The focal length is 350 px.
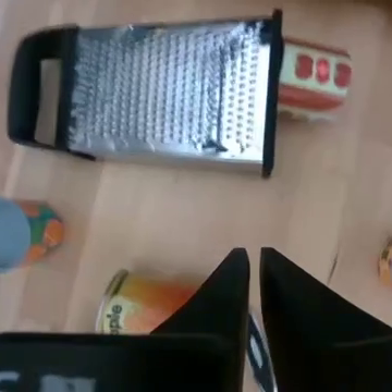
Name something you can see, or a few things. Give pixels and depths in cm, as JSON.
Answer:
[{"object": "blue-topped can", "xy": [4, 231], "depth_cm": 30.3}]

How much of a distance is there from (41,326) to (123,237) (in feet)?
0.386

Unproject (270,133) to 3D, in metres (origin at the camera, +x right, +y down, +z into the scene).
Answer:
(0.056, -0.046, 0.259)

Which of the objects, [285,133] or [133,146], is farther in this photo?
[285,133]

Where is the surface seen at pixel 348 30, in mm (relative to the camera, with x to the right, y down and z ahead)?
(149, -161, 334)

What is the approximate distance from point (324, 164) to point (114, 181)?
20.4cm

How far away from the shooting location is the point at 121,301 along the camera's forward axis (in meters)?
0.281

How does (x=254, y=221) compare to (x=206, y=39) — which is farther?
(x=254, y=221)

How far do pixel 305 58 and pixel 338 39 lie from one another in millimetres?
96

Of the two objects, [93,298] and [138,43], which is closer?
[138,43]

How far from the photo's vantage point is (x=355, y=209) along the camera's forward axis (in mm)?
324

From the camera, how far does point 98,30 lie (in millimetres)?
303

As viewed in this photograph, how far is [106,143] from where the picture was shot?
0.295 metres

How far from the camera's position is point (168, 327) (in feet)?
0.199

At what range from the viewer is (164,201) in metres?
0.345

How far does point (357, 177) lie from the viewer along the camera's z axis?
1.067 feet

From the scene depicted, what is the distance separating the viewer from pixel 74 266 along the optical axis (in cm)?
35.1

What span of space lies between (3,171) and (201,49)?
0.233 meters
